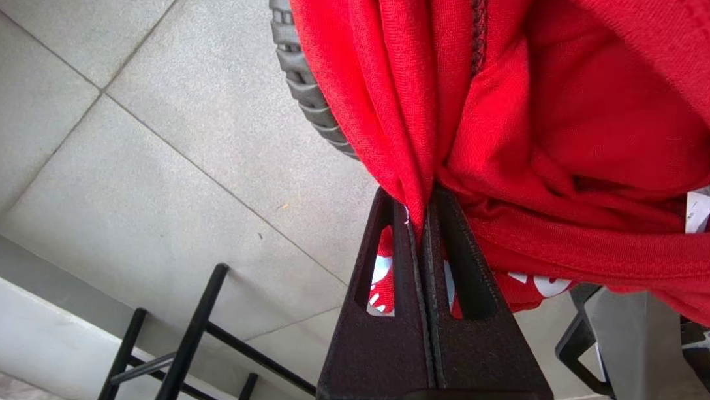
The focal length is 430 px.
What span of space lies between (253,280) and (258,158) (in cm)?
35.3

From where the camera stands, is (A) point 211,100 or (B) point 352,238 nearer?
(A) point 211,100

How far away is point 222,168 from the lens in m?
0.703

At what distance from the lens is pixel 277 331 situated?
1069 millimetres

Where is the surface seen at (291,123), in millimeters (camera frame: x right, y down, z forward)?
(-93, -109, 616)

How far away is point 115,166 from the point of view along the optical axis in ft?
2.430

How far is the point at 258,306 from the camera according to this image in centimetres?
100.0

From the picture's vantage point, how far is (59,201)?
0.835 metres

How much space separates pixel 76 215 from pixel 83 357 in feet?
1.250

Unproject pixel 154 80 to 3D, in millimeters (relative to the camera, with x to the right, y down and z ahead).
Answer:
(-282, -167, 605)

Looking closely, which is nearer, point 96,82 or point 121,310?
point 96,82

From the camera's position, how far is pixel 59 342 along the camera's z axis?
3.223ft

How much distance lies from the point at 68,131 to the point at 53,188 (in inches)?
6.87

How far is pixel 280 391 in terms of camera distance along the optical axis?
1367 millimetres

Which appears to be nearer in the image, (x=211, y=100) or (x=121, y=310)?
(x=211, y=100)

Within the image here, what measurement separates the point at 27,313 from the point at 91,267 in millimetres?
155

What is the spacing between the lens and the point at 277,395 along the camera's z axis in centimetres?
135.7

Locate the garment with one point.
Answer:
(543, 131)
